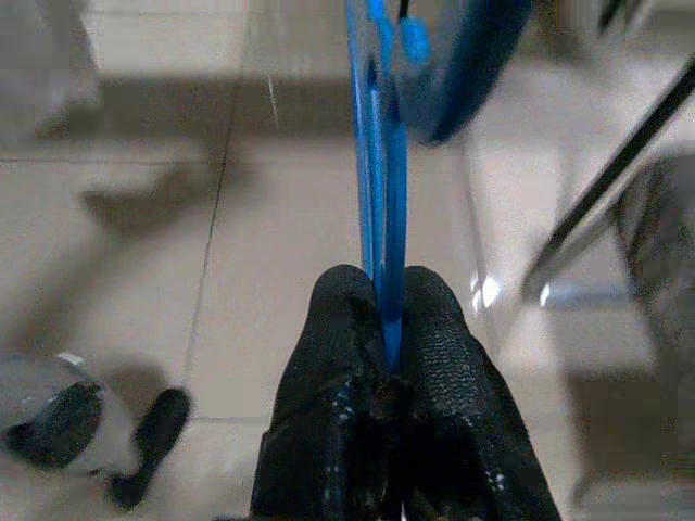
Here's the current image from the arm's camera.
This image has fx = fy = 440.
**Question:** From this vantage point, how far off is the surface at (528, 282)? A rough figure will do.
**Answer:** approximately 0.86 m

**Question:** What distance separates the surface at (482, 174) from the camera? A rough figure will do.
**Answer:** approximately 0.98 m

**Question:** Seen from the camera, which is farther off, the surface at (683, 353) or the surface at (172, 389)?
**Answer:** the surface at (172, 389)

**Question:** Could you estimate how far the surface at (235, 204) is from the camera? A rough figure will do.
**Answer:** approximately 0.93 m

